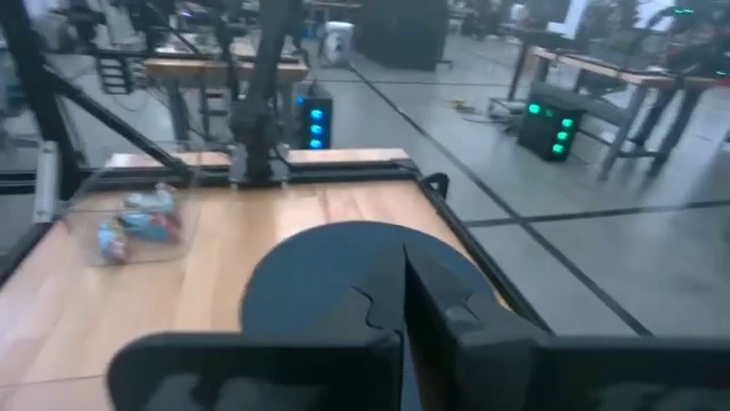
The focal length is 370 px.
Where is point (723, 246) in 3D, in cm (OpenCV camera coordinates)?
(246.5, 29.6, 250.1)

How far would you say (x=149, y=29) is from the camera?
2036 millimetres

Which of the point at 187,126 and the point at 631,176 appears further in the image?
the point at 631,176

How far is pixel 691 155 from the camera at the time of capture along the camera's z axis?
406.0cm

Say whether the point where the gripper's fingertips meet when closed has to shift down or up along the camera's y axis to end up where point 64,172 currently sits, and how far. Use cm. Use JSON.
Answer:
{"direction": "up", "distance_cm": 7.5}

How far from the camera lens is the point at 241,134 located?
760mm

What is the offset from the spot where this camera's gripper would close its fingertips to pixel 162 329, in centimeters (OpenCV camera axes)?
(-27.0, 14.4, 36.2)

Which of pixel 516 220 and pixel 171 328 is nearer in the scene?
pixel 171 328

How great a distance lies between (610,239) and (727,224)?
1.129 meters

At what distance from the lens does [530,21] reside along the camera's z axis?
398.6 centimetres

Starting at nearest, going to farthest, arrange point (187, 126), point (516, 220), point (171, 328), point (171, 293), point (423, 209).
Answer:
point (171, 328), point (171, 293), point (423, 209), point (187, 126), point (516, 220)

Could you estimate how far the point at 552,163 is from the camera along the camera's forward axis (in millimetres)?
3523

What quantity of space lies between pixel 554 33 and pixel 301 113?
289.1 centimetres

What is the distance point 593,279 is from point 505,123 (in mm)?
2705

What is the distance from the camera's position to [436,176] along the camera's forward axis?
34.18 inches

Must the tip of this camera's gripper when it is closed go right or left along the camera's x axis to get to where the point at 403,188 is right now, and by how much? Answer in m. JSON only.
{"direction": "right", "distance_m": 0.083}

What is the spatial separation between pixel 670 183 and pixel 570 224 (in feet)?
5.256

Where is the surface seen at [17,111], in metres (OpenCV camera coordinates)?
(-2.066, -0.546, 2.183)

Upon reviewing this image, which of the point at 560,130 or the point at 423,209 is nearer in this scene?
the point at 423,209

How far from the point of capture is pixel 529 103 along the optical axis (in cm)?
378.8

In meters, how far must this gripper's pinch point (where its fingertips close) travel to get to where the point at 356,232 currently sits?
0.588

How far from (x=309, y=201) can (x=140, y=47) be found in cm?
172.4

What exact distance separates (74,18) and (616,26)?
13.600ft

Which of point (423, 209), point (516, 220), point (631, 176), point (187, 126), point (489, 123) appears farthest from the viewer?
point (489, 123)

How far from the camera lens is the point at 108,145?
72.8cm

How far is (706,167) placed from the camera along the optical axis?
12.426 feet

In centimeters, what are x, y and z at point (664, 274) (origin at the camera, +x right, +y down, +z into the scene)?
(179.3, 42.7, 217.3)
